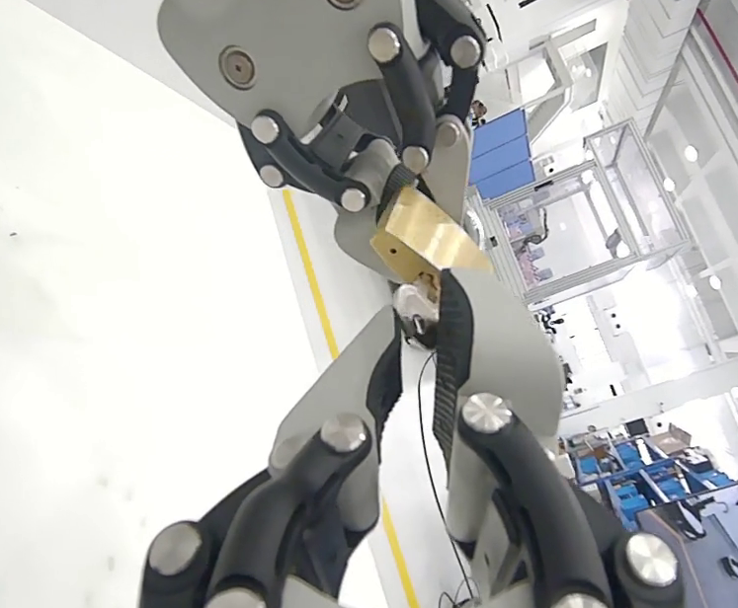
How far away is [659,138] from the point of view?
20.803 feet

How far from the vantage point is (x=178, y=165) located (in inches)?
19.59

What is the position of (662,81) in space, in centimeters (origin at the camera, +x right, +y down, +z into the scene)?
(375.1, -284.8, 568.3)

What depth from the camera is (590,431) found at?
6314mm

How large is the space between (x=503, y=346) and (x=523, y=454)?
2.8cm

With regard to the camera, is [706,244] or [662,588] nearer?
[662,588]

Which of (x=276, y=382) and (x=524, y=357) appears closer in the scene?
(x=524, y=357)

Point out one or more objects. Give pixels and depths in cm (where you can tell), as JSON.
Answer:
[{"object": "brass lock", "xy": [428, 243], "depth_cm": 13.5}, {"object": "key", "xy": [413, 299]}]

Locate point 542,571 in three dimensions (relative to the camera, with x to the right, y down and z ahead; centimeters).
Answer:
(2.5, 3.7, 6.3)

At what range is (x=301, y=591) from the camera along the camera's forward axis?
0.064 m

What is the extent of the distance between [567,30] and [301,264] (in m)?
5.834

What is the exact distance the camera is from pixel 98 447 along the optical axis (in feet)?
1.021

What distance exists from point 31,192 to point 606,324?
7165 mm

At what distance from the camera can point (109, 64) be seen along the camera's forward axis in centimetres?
45.5

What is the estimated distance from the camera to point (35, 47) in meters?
0.379

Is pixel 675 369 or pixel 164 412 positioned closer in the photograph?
pixel 164 412

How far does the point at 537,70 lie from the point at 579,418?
4875mm

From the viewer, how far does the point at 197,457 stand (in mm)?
381
